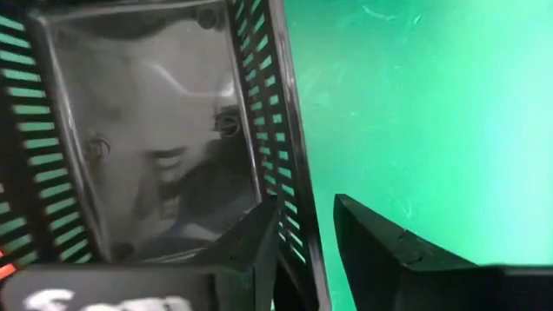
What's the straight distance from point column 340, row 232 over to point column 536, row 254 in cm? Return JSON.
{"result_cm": 16.8}
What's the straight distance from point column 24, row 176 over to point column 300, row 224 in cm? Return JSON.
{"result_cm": 11.7}
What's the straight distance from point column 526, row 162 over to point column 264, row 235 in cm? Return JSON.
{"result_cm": 18.5}
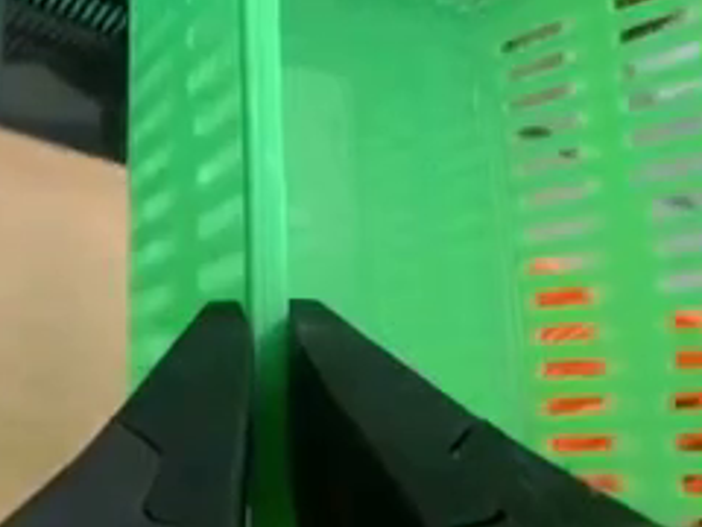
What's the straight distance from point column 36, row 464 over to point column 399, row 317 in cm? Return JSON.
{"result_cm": 8.7}
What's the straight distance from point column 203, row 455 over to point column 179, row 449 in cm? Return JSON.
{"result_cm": 0.2}
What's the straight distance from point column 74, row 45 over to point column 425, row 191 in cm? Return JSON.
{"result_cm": 33.7}
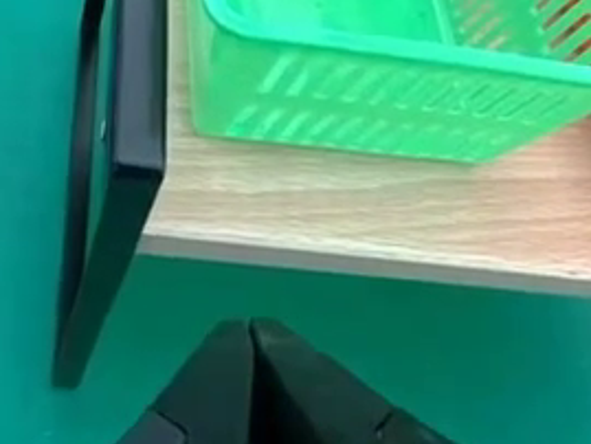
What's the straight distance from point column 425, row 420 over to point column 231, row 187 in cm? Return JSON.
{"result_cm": 20.2}
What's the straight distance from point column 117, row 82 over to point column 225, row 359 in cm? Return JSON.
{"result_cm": 8.1}
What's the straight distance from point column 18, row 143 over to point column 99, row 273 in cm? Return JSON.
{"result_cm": 17.5}
